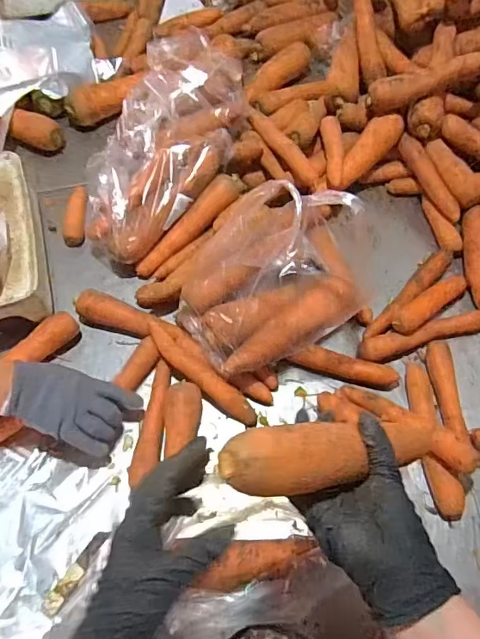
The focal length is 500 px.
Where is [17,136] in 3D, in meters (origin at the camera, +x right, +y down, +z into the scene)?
(-0.380, -0.314, 0.870)

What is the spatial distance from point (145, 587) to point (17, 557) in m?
0.327

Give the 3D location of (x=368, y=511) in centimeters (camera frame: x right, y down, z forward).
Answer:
(9.1, 13.6, 35.1)

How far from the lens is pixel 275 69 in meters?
0.942

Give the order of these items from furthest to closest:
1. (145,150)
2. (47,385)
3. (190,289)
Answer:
(145,150)
(190,289)
(47,385)

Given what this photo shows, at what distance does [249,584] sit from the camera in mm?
538

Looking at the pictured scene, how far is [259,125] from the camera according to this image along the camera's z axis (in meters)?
0.852

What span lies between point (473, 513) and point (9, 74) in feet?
3.487

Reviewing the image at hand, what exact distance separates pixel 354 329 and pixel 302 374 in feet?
0.354

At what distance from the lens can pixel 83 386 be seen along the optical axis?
60.7 cm

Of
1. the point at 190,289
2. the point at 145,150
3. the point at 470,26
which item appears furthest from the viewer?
the point at 470,26

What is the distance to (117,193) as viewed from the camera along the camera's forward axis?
734mm

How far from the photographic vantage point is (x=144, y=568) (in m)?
0.350

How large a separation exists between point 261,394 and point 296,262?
0.197 meters

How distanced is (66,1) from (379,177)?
2.449 feet

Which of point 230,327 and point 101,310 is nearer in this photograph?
point 230,327

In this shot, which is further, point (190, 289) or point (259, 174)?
point (259, 174)

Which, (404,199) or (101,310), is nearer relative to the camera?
(101,310)

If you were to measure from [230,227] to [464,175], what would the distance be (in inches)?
16.76

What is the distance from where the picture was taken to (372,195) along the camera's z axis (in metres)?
0.864

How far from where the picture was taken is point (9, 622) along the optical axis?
1.836 ft

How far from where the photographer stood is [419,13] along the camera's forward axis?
844 millimetres

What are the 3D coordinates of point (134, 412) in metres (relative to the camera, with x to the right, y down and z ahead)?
(-0.138, 0.122, 0.662)
